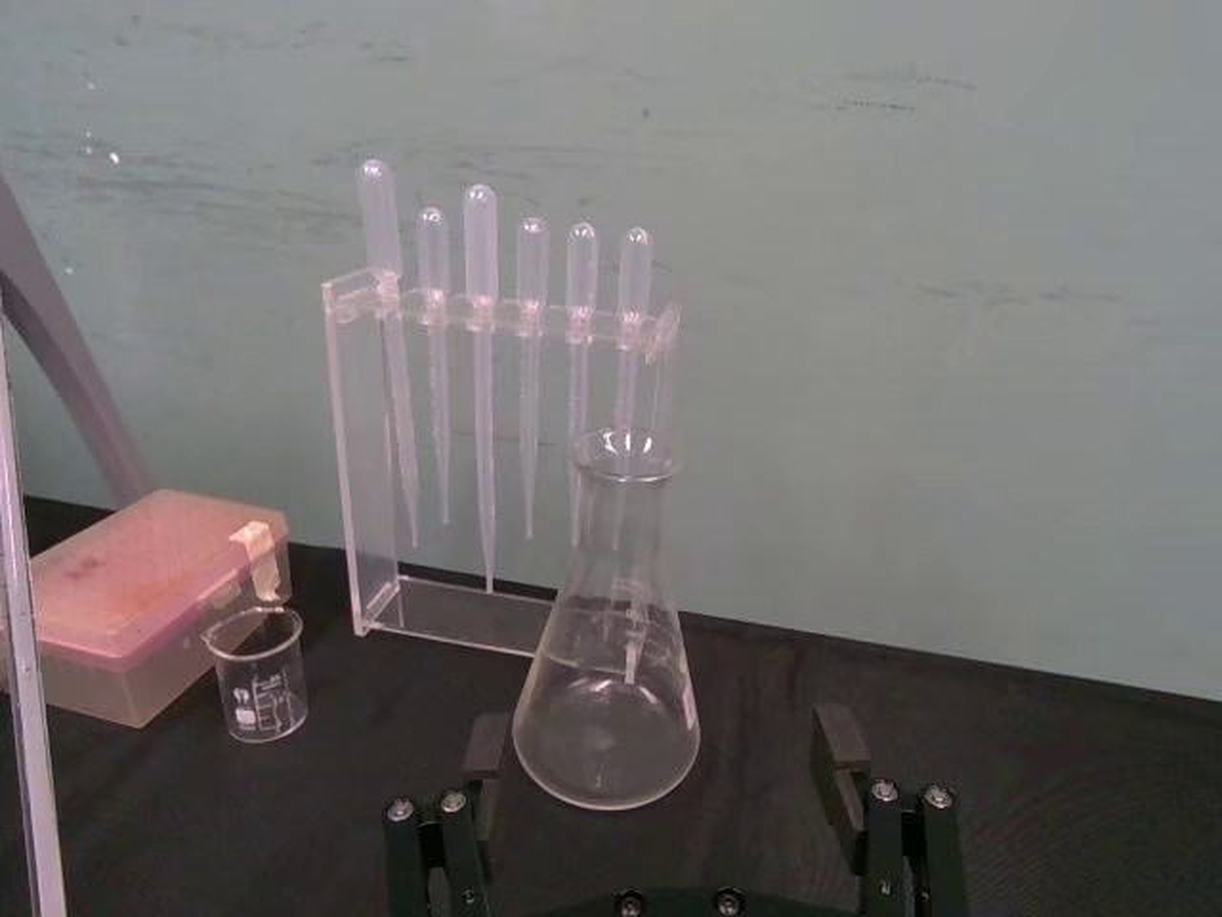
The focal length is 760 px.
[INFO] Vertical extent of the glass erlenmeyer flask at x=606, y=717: 149 mm
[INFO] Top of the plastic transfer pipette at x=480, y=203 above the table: 227 mm
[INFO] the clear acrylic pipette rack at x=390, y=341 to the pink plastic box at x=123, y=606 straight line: 169 mm
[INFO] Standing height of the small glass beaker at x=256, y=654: 49 mm
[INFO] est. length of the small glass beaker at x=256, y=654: 60 mm
